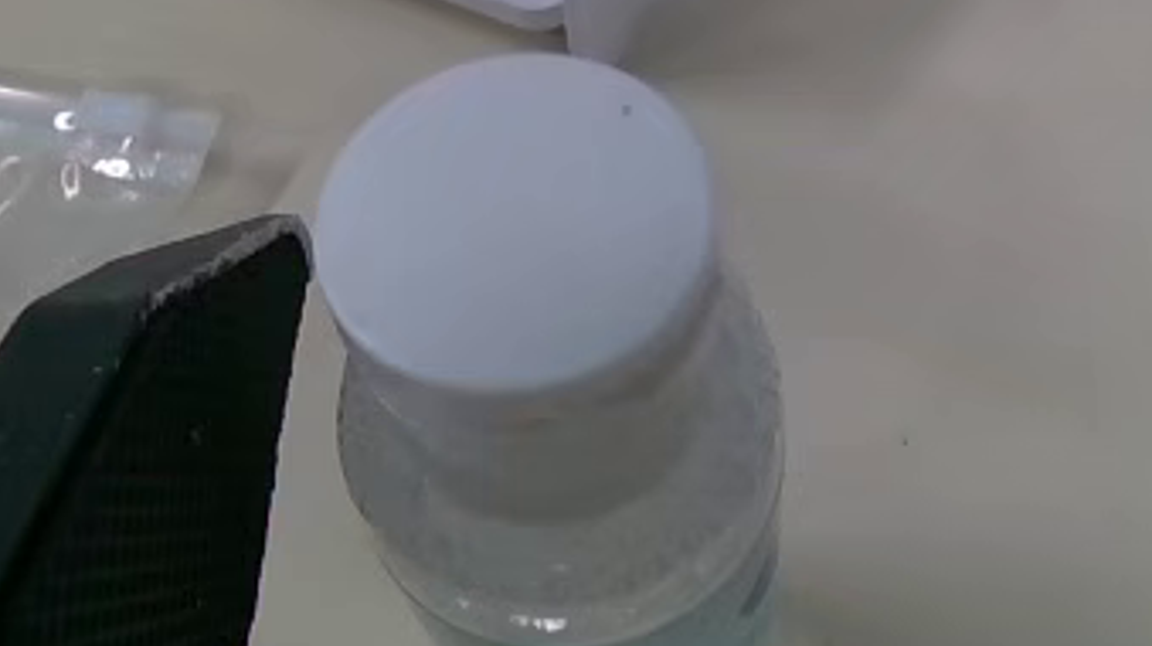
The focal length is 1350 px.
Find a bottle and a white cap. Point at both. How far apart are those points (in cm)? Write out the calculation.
Bottle: at (559, 426), depth ≈ 8.7 cm
White cap: at (514, 229), depth ≈ 8.8 cm
Gap in the image plane ≈ 1.3 cm
Depth gap = 8.8 - 8.7 = 0.1 cm
Straight-line distance = √(gap in the image plane² + depth gap²) = √(1.3² + 0.1²) = 1.3 cm
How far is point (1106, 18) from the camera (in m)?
0.23
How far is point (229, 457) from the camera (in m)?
0.08
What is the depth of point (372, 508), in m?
0.11
